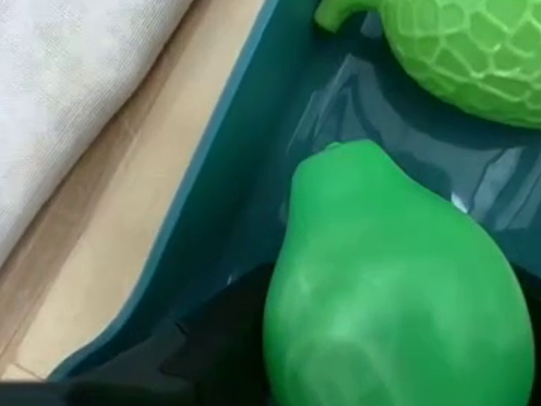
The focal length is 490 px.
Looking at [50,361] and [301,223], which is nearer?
[301,223]

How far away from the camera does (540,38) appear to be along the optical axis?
7.8 cm

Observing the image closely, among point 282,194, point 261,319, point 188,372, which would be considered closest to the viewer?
point 188,372

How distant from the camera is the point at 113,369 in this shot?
0.07 metres

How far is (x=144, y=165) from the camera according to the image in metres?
0.14

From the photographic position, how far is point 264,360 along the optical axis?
80 millimetres

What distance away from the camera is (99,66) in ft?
0.42

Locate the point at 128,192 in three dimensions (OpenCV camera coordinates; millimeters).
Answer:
(-37, -3, 136)

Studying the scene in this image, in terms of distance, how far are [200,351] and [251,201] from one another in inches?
2.35

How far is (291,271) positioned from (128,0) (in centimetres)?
8.6

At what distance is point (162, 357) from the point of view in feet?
0.22

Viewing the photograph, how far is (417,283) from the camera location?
0.07m

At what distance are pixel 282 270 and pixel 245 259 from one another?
0.148ft

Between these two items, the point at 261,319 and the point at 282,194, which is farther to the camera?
the point at 282,194

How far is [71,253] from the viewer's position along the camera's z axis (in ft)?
0.46

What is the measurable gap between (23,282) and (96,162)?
0.126ft

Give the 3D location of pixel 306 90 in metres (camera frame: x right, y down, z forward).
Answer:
(0.009, -0.028, 0.122)

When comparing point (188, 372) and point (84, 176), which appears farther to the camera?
point (84, 176)

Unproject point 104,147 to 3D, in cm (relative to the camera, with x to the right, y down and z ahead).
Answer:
(-4.4, -1.5, 13.7)

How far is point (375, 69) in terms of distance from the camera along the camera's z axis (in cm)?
12.0

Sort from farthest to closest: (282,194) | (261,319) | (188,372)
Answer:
1. (282,194)
2. (261,319)
3. (188,372)

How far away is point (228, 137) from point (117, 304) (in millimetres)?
66
